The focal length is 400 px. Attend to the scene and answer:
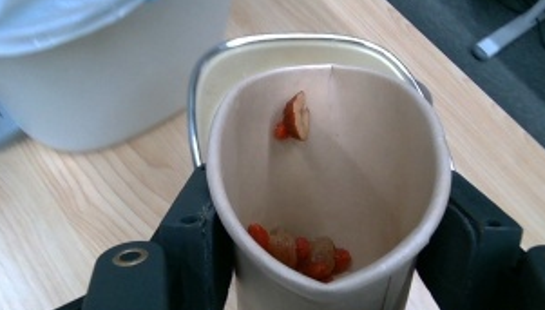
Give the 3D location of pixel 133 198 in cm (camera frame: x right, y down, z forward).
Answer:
(-10.8, 3.4, 30.8)

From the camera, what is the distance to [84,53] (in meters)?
0.219

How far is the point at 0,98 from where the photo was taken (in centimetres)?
25.9

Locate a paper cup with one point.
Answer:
[328, 232]

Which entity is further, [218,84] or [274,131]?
[218,84]

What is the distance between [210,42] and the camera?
0.302m

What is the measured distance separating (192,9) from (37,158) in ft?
0.562

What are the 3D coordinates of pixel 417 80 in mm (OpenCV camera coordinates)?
(159, -81, 428)

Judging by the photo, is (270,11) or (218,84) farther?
(270,11)

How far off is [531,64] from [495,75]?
21.1 cm

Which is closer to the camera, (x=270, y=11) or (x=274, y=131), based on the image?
(x=274, y=131)

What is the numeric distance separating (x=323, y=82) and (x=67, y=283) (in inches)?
9.73

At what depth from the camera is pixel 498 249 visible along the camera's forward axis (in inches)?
2.75

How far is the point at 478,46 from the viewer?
1.441 meters

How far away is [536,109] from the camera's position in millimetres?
1403

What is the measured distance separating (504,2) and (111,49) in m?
1.885

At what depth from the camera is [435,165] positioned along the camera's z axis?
0.082m

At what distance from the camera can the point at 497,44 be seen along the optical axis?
1466 millimetres
